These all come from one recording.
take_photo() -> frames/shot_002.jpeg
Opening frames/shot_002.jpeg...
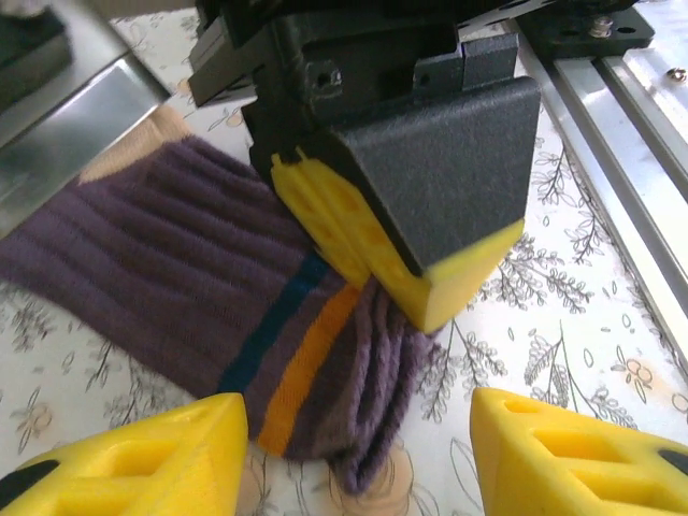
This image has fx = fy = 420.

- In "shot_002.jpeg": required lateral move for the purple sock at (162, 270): left
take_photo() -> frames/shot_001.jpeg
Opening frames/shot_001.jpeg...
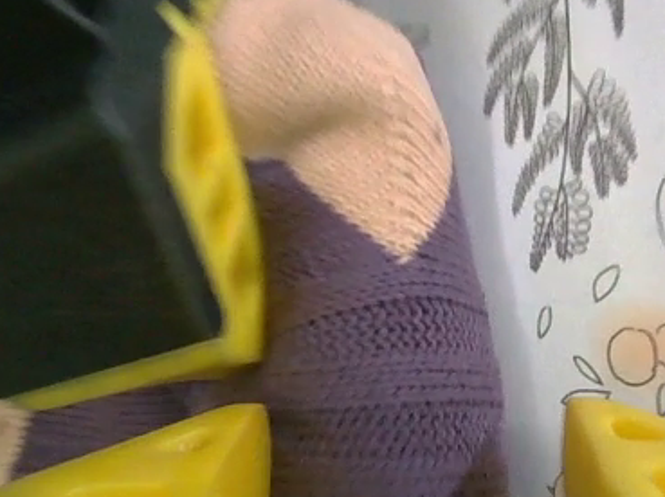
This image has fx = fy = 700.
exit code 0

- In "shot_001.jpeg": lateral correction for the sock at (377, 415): left: 0.5 centimetres
